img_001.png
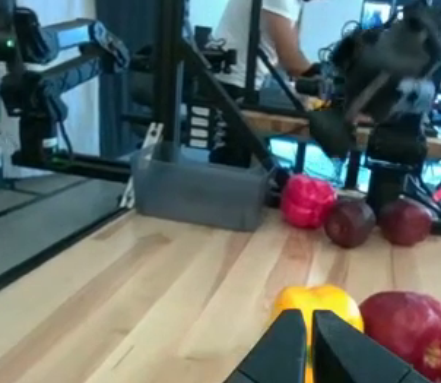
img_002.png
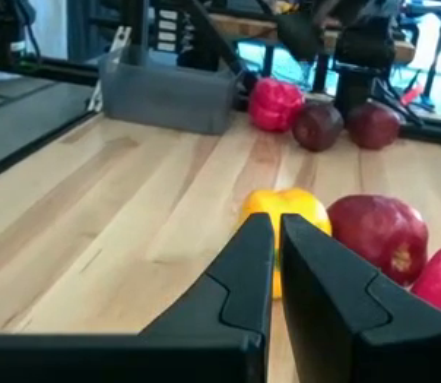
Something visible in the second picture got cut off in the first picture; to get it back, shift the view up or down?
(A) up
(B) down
(B)

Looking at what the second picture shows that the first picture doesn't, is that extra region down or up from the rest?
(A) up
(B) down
(B)

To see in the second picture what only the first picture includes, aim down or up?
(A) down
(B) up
(B)

